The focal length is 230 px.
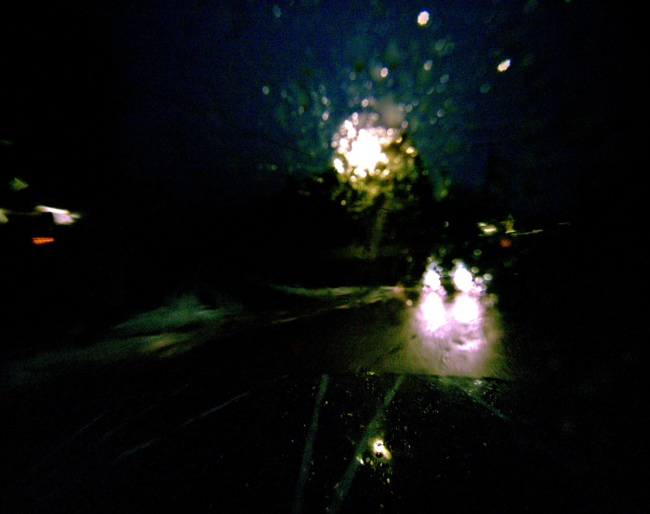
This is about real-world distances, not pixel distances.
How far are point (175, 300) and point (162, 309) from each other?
70.3 inches

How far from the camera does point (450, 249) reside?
128ft

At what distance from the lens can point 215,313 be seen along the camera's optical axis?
760 centimetres

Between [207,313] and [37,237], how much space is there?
4223 millimetres

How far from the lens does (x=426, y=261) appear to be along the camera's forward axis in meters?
16.4

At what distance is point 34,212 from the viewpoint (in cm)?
729

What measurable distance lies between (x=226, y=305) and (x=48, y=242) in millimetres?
5277

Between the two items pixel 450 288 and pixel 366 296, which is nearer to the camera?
pixel 366 296

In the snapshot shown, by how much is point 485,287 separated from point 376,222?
642 centimetres

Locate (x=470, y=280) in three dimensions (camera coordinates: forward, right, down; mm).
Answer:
(10335, 6521, 957)

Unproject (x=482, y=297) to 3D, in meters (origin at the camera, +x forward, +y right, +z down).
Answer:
(9.13, 6.23, 1.53)

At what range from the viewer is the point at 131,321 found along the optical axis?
5570 mm

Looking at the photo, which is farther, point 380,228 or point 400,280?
point 400,280

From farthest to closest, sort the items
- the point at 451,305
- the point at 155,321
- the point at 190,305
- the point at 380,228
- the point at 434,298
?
the point at 380,228 > the point at 451,305 > the point at 434,298 > the point at 190,305 > the point at 155,321

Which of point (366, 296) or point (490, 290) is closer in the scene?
point (366, 296)

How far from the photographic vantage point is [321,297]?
31.7 ft

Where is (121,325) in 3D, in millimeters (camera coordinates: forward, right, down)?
(5384, -4837, 1540)

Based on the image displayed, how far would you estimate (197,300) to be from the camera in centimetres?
1033

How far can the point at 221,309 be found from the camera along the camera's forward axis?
8.28 m

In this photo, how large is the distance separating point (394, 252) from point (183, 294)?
1179cm

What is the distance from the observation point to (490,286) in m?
12.0

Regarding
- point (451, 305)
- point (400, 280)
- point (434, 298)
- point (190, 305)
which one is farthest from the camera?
point (400, 280)

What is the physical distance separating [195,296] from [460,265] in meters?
12.8
